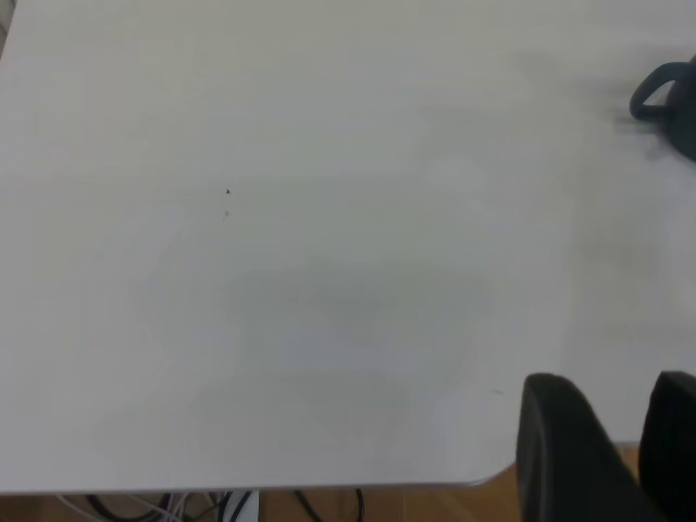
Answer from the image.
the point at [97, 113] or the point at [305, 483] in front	the point at [305, 483]
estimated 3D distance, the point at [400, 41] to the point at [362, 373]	32.3 cm
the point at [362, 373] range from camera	48.3 cm
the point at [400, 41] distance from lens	62.5 cm
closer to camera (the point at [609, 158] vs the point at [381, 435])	the point at [381, 435]
